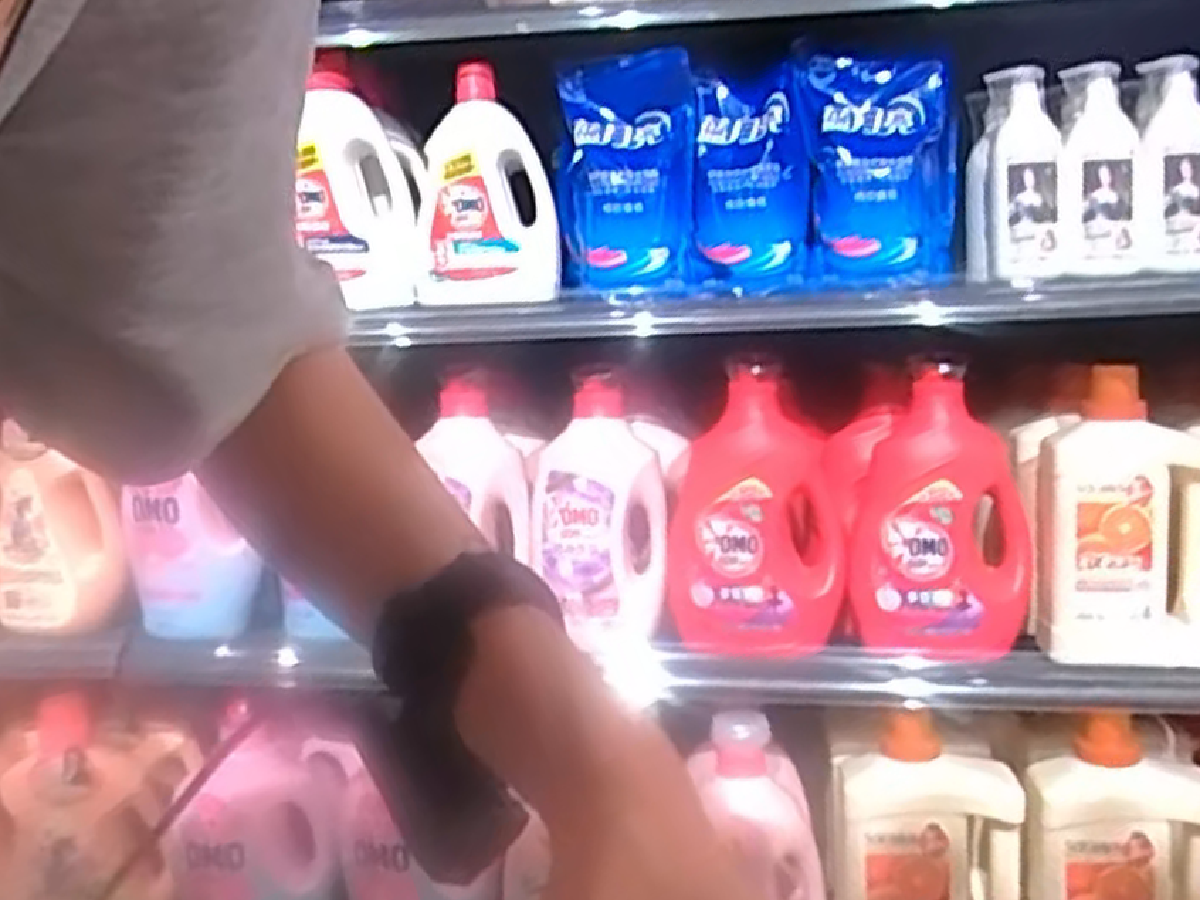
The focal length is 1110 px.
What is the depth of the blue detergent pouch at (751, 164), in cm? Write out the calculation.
Endpoints: (765, 70), (765, 292)
True size: about 23.5 cm
Size in pixels = 292 - 70 = 222 px
Distance from the camera = focal length * true size / size in pixels = 1110 * 23.5 / 222 = 117.5 cm
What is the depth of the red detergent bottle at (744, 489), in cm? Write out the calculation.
Endpoints: (756, 363), (756, 654)
True size: about 32.3 cm
Size in pixels = 654 - 363 = 291 px
Distance from the camera = focal length * true size / size in pixels = 1110 * 32.3 / 291 = 123.2 cm
